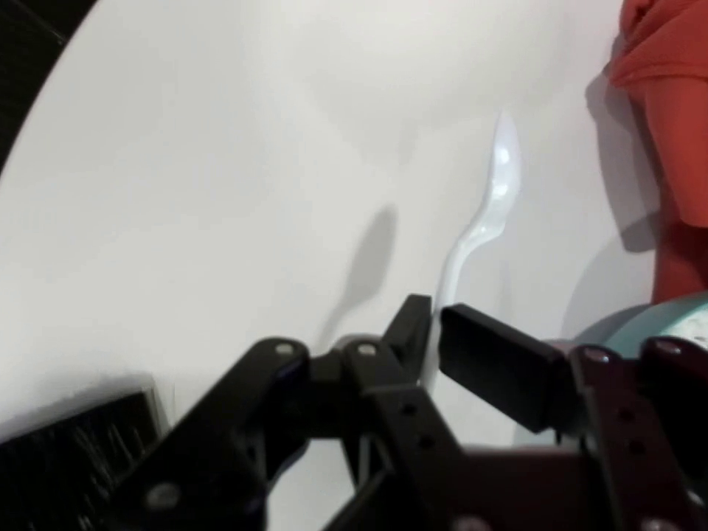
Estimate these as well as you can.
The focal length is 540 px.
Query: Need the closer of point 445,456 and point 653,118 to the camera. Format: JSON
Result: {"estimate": "point 445,456"}
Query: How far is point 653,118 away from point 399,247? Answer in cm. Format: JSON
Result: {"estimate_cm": 15.2}
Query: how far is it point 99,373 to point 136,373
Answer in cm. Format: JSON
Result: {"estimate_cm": 2.0}
